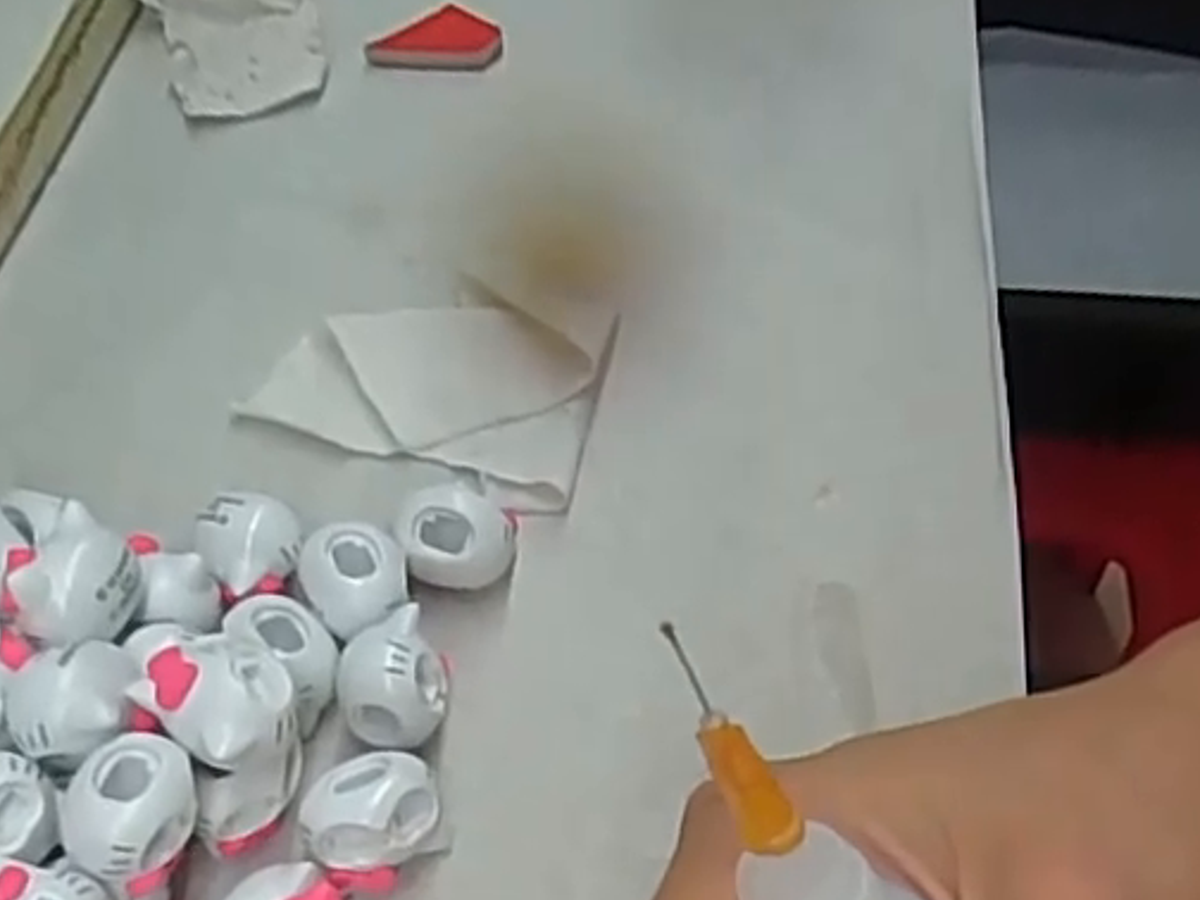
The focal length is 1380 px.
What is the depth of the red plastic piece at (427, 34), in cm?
39.0
